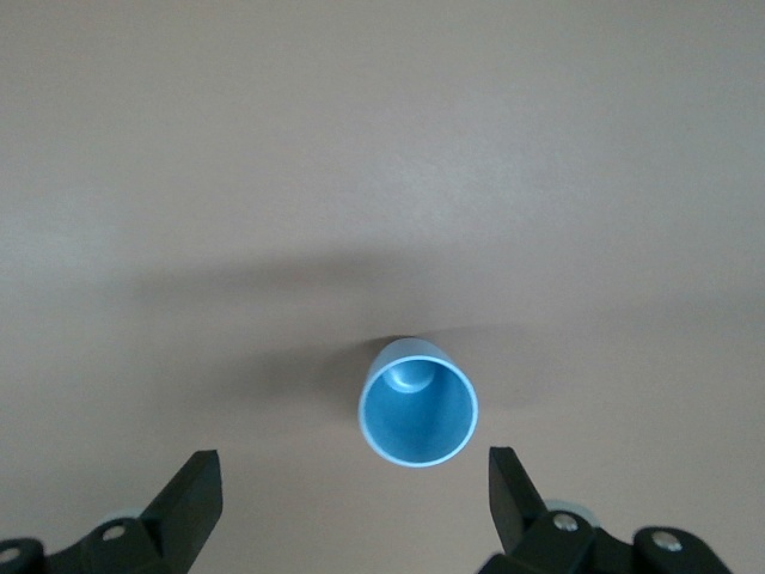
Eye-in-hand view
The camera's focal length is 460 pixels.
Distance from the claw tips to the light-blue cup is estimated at 9.3 inches.
